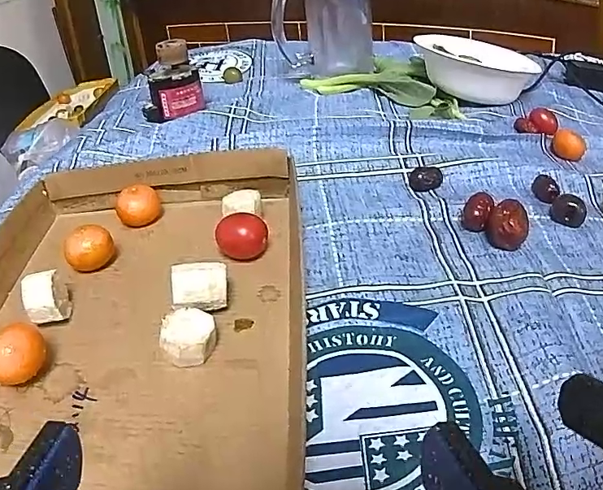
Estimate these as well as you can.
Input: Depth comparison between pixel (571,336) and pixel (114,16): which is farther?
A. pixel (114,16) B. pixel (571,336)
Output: A
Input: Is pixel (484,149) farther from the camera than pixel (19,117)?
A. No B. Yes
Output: A
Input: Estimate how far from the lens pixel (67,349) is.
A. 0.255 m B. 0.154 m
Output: A
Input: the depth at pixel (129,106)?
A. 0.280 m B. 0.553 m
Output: B
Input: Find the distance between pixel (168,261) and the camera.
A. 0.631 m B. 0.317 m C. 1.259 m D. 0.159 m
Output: B
